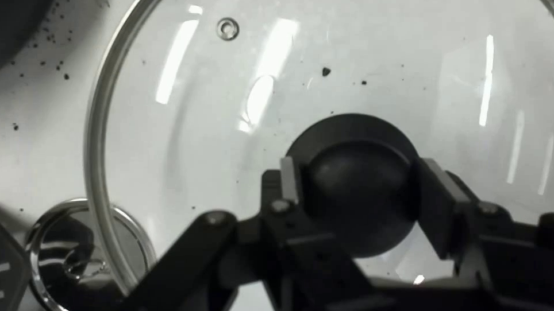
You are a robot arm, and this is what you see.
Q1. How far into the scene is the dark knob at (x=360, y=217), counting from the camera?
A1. About 0.153 m.

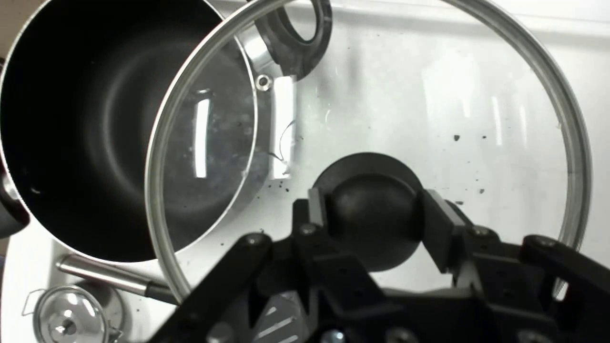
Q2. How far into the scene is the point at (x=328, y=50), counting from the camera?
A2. About 0.355 m.

